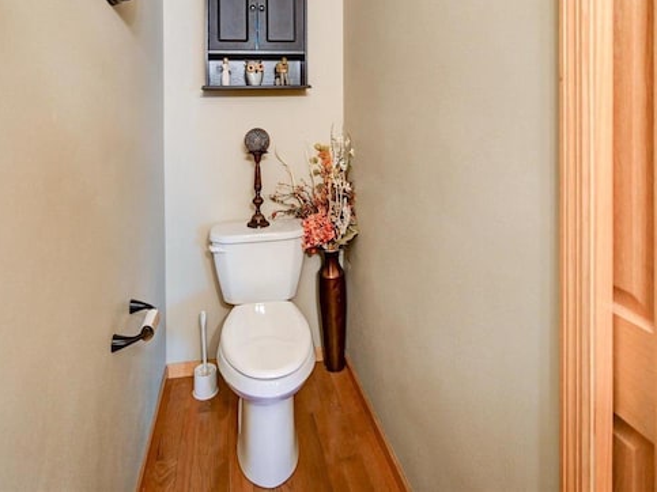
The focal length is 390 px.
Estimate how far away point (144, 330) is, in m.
1.13
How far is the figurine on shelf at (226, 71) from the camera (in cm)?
194.1
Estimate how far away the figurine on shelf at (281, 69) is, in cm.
196.2
